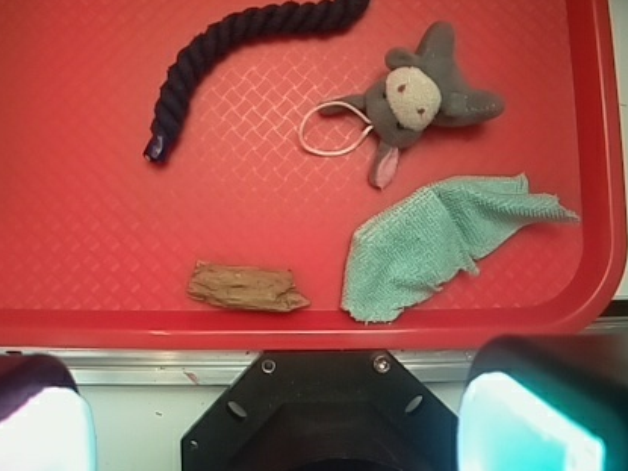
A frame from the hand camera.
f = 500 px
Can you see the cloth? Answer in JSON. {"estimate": true}
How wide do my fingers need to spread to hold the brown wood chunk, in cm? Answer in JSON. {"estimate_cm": 2.4}
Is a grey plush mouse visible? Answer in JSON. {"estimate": true}
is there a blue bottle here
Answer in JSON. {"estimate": false}
